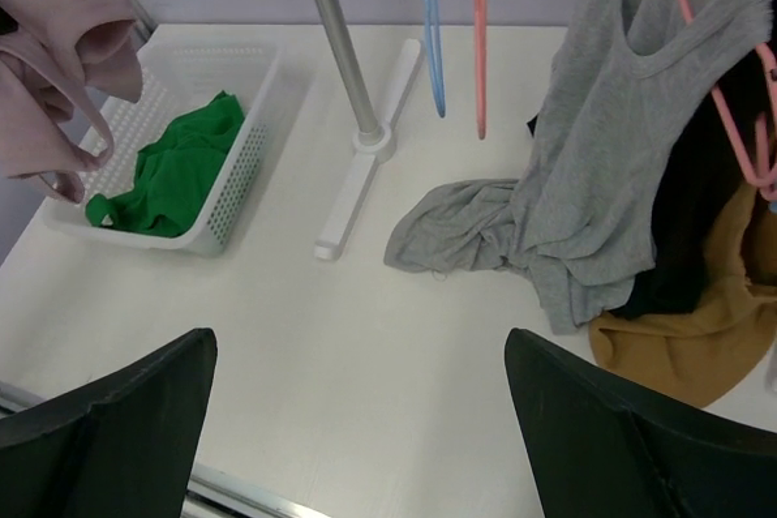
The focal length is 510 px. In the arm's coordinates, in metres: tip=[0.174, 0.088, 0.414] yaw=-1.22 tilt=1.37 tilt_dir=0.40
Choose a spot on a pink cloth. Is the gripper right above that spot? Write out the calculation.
Pink cloth: at (28, 75)
Spot straight below the gripper: (475, 484)
Error right in the picture ≈ -0.300 m
Error up in the picture ≈ 0.286 m
Picture right, in the arm's axes = (cos(yaw), sin(yaw)) = (cos(-1.22), sin(-1.22)) = (0.344, -0.939)
Picture up, in the arm's axes = (-sin(yaw), cos(yaw)) = (0.939, 0.344)
Move = error right × picture right + error up × picture up = -0.300 × (0.344, -0.939) + 0.286 × (0.939, 0.344) = (0.165, 0.380) m
Target = tip + move = (0.174, 0.088) + (0.165, 0.380) = (0.339, 0.468) m
Distance to move = √(0.165² + 0.380²) = 0.414 m
Lined up (within 0.02 m)? 0.414 ≥ 0.02, so no
